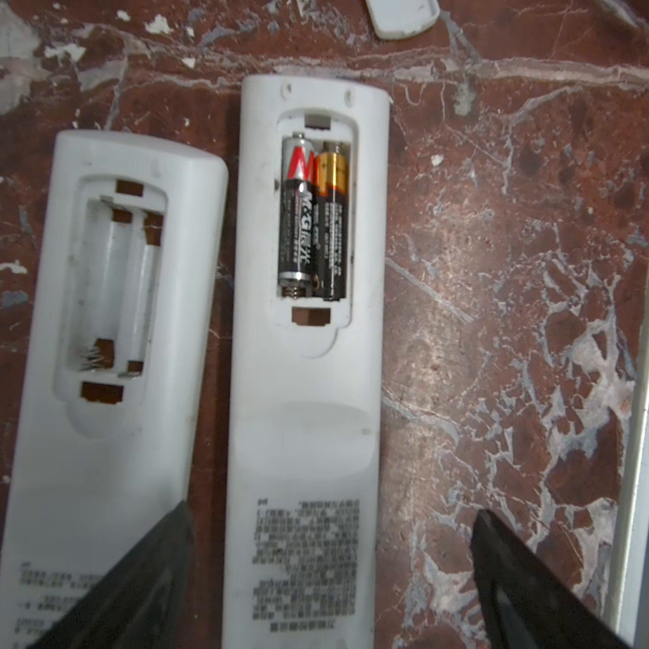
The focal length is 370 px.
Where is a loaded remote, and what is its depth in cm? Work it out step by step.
Position in the image: (308, 449)
Endpoints: (232, 361), (382, 366)
Size in pixels = sqrt((382 - 232)**2 + (366 - 361)**2) = 150 px
Physical size ~ 4.7 cm
Depth = focal length * physical size / size in pixels = 370 * 4.7 / 150 = 11.6 cm
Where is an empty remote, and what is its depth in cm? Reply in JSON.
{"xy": [106, 460], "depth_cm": 10.5}
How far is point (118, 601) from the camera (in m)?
0.07
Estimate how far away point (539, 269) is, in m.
0.14
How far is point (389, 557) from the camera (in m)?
0.14
